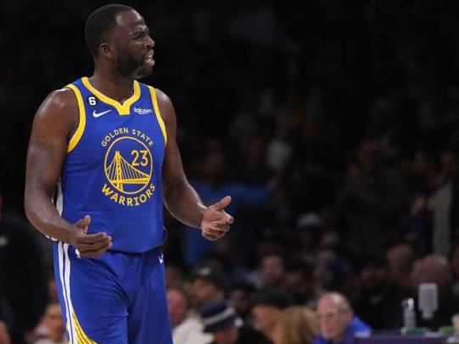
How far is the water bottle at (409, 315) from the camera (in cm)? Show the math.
Opposite edges: (409, 297), (408, 333)
Real size ~ 19.4 cm
Size in the image = sqrt((409 - 408)**2 + (333 - 297)**2) = 36 px
Focal length ~ 2690 px
Depth = focal length * real size / size in the image = 2690 * 19.4 / 36 = 1449.6 cm
